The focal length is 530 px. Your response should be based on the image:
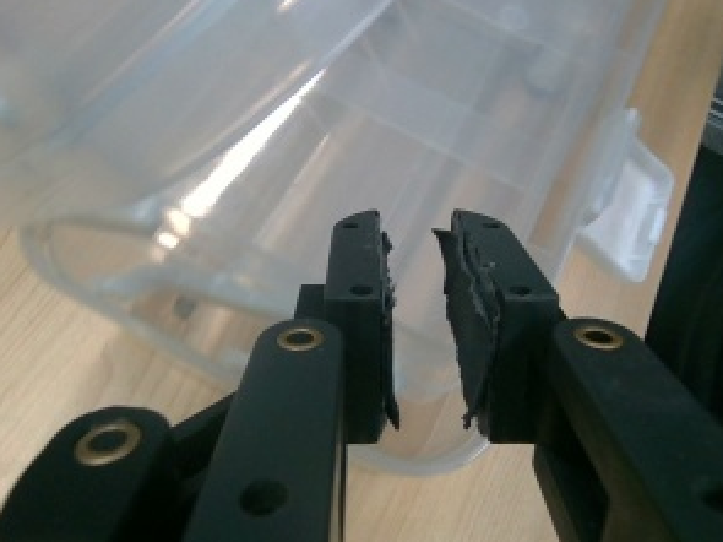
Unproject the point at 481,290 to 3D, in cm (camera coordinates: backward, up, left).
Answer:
(-9.6, -0.4, -2.2)

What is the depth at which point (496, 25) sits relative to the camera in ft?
1.292

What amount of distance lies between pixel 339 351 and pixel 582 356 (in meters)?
0.033

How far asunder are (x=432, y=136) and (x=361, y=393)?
283 millimetres

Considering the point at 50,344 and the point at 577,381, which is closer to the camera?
the point at 577,381

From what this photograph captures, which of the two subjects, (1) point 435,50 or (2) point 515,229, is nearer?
(2) point 515,229

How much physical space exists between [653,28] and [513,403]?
42.6 centimetres

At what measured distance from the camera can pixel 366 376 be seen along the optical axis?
0.089 meters

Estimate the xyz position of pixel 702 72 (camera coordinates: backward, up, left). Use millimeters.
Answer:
(-392, 151, -259)

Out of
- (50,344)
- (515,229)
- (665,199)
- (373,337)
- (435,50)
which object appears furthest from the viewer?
(435,50)

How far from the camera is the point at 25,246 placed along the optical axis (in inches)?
11.73

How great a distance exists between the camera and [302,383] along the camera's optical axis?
0.068m

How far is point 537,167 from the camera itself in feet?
1.126

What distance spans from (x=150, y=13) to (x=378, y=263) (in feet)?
1.153

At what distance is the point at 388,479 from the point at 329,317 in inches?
7.84

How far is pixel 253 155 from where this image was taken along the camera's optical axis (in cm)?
33.0

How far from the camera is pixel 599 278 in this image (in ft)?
1.030

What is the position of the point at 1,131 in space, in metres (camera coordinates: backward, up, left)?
(-0.325, 0.085, 0.218)

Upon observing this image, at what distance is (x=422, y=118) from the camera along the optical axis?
352 mm

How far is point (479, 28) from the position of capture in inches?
15.42

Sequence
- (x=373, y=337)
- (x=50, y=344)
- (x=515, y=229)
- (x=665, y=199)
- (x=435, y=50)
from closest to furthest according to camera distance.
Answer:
(x=373, y=337)
(x=665, y=199)
(x=50, y=344)
(x=515, y=229)
(x=435, y=50)

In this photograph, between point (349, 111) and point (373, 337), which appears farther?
point (349, 111)

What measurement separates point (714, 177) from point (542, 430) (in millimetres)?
417
